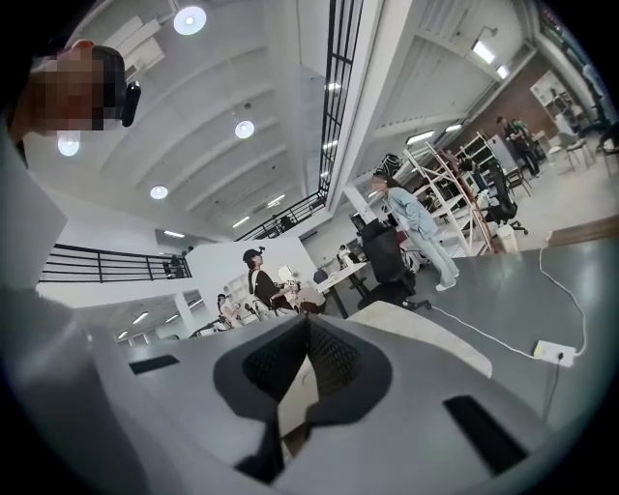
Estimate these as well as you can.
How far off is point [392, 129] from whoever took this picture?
around 2220 mm
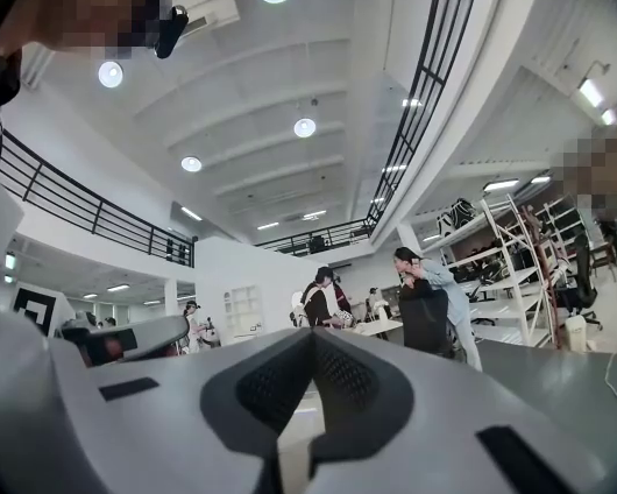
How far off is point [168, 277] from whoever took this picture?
around 3635 mm
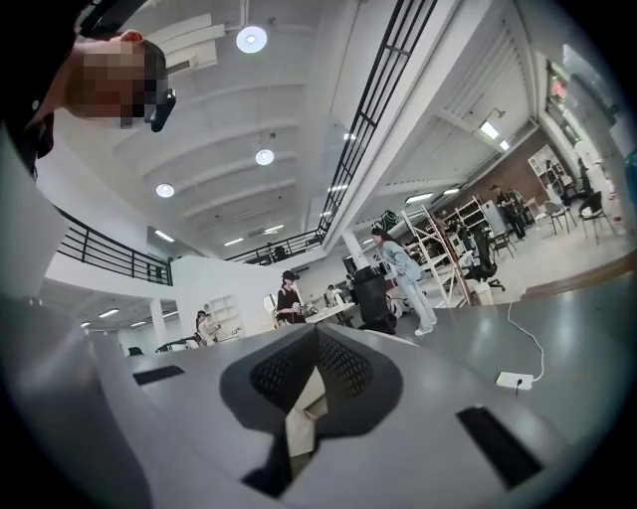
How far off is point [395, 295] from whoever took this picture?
around 2668 mm
